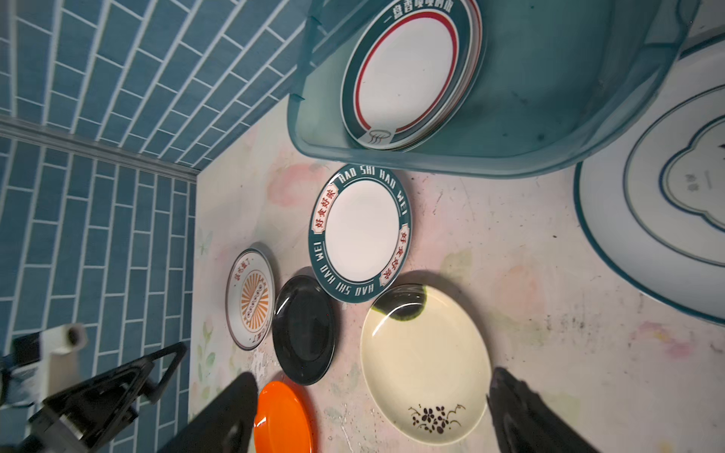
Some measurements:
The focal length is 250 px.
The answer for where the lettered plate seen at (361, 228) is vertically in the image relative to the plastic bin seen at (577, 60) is down.
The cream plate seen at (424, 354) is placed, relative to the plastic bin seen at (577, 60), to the left in this shot.
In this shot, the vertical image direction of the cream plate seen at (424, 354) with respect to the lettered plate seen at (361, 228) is down.
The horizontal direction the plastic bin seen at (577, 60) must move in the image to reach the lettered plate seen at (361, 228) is left.
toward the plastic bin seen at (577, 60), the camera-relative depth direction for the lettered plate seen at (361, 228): closer
